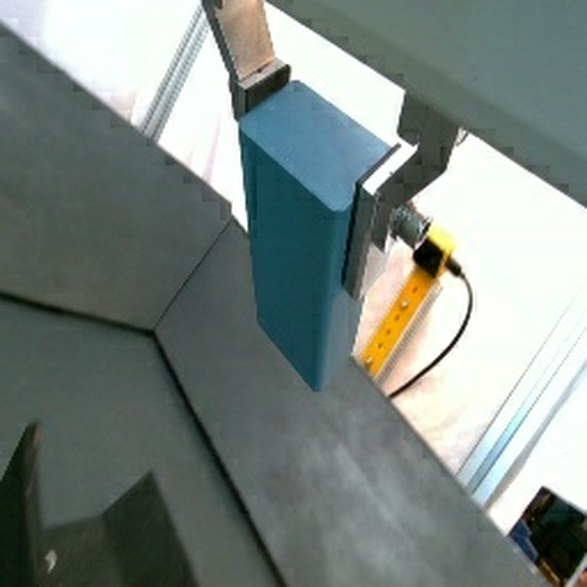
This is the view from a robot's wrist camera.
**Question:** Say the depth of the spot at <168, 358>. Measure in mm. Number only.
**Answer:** 469

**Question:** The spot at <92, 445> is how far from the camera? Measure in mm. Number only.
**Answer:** 306

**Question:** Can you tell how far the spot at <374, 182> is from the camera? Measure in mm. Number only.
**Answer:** 104

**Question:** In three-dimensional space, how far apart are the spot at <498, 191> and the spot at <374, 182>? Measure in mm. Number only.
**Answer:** 519

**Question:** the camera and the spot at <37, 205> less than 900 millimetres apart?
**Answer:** yes

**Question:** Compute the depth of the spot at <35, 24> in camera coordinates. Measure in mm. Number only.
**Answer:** 762

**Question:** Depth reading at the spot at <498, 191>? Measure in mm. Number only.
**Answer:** 526

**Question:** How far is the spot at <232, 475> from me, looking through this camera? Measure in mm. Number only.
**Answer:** 385

